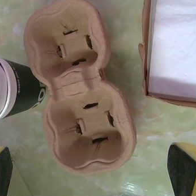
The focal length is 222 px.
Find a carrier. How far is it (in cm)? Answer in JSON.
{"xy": [78, 85], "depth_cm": 26.5}
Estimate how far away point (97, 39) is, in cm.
26.4
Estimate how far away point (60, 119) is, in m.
0.284
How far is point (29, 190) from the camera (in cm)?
35.0
